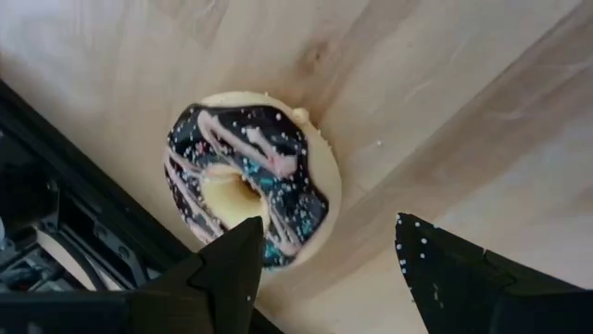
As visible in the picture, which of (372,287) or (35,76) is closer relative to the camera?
(372,287)

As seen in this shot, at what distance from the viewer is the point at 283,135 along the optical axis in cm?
11.0

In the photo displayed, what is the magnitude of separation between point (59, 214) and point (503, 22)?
290 mm

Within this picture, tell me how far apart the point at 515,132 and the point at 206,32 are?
13.4 cm

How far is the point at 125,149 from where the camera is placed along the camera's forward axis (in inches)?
7.90

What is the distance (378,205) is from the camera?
0.456 ft

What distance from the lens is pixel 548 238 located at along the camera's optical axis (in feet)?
0.38

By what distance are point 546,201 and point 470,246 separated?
0.191 feet

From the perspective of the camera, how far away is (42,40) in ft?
0.62

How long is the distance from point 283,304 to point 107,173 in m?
0.16

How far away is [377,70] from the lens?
0.12m

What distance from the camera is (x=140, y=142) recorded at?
0.625 ft

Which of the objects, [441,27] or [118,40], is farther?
[118,40]

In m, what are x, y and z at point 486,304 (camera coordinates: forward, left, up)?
(0.061, -0.039, -0.028)

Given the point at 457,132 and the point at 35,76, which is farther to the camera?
the point at 35,76

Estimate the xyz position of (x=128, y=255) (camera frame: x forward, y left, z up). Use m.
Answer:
(0.210, 0.120, -0.060)

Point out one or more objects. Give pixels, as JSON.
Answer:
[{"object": "chocolate donut", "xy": [247, 188]}]

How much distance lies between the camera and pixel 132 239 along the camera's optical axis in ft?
0.68
